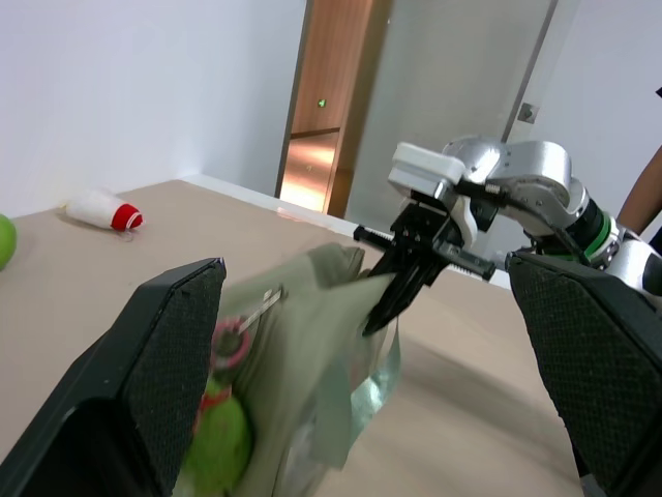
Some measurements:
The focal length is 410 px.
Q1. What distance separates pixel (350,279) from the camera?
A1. 0.311 m

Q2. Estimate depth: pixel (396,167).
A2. 0.300 m

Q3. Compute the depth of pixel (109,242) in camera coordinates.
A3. 0.574 m

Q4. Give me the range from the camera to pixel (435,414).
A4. 0.398 m

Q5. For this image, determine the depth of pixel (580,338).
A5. 0.073 m

